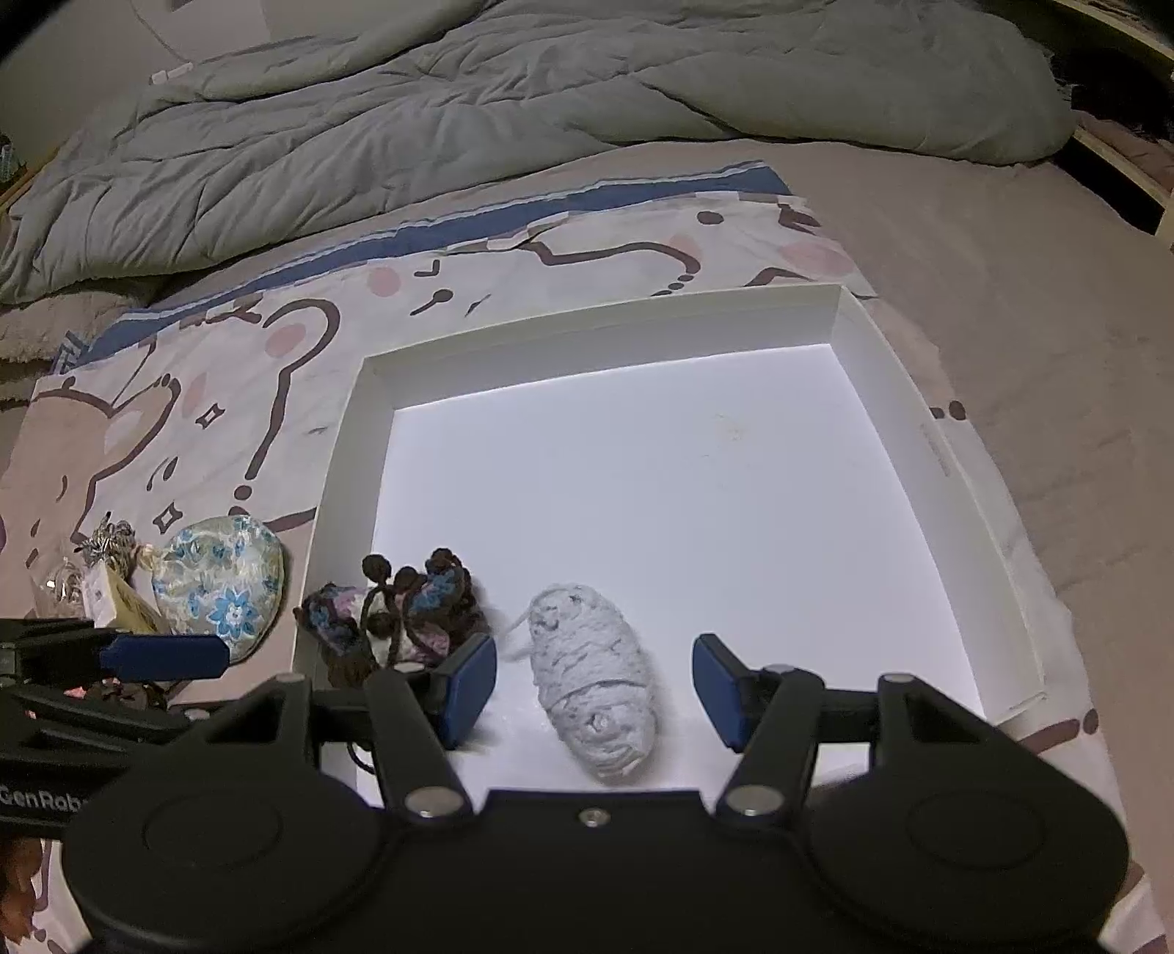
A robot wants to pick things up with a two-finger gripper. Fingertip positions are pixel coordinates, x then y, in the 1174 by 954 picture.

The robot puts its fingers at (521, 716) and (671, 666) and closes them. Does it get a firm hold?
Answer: Yes

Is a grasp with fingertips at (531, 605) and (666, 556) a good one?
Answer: No

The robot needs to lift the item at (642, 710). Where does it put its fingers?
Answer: [[523, 718], [666, 655]]

